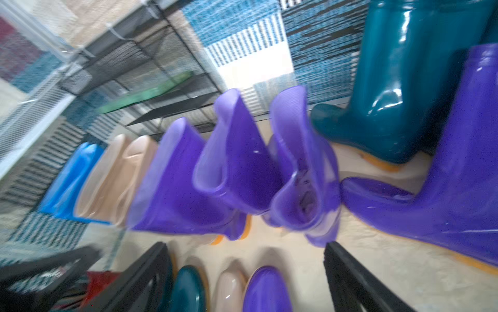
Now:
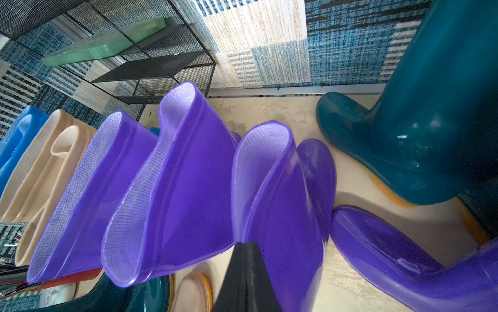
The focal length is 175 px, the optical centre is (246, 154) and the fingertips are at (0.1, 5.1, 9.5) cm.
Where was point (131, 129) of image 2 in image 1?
[189, 131]
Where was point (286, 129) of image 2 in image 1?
[299, 95]
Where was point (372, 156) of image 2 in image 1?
[357, 135]
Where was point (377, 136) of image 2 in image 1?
[357, 118]
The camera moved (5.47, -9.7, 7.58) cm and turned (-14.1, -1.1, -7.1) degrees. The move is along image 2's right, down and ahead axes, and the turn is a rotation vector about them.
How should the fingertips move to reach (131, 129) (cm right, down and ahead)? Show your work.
In image 1: (189, 131)
Lens distortion: small
With the camera's turn undone = (189, 131) rotated by (14.1, 1.1, 7.1) degrees = (195, 78)
Shift in x = 195 - 131 = 64 px
Pixels from centre = 195 - 246 = -51 px
Depth = (focal length · move right - pixels from centre · move ahead) / shift = (175 · 5.47 - (-51) · 7.58) / 64 = (957.25 - (-386.58)) / 64 = 1343.83 / 64 = 21.0 cm
Right of the camera ≈ -13.8 cm
Down from the camera ≈ -2.7 cm
From the fingertips = (right, down, depth) - fingertips = (-13.8, -2.7, 21.0) - (0.1, 5.1, 9.5) = (-13.9, -7.8, 11.5) cm
Between the fingers? no
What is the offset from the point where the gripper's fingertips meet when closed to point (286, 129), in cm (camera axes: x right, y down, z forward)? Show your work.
In image 1: (299, 95)
Lens distortion: small
With the camera's turn undone = (299, 95) rotated by (14.1, 1.1, 7.1) degrees = (320, 50)
Shift in y = 50 - 129 = -79 px
Pixels from centre = 50 - 154 = -104 px
Depth = (focal length · move down - pixels from centre · move ahead) / shift = (175 · (-9.7) - (-104) · 7.58) / (-79) = (-1697.5 - (-788.32)) / (-79) = -909.18 / (-79) = 11.5 cm
Right of the camera = (x - centre x) · depth / focal length = (286 - 246) · 11.5 / 175 = 2.6 cm
Down from the camera = (y - centre y) · depth / focal length = (129 - 154) · 11.5 / 175 = -1.6 cm
From the fingertips = (right, down, depth) - fingertips = (2.6, -1.6, 11.5) - (0.1, 5.1, 9.5) = (2.5, -6.7, 2.0) cm
Between the fingers? no
